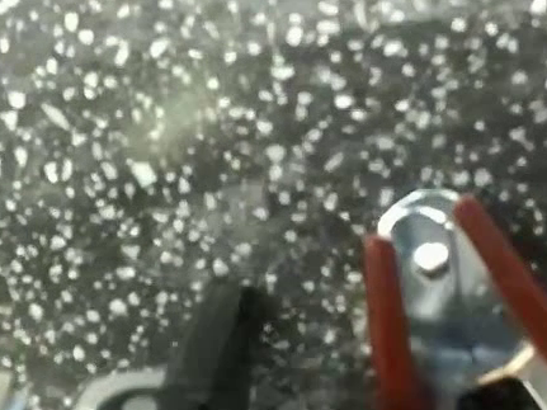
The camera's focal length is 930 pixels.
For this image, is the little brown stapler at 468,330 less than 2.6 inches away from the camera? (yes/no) no
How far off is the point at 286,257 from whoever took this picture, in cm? 15.5 centimetres
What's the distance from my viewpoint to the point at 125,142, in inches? 6.0 inches
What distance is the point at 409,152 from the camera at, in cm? 14.6 centimetres
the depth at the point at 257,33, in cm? 14.3 centimetres
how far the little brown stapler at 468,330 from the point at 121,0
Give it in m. 0.075 metres
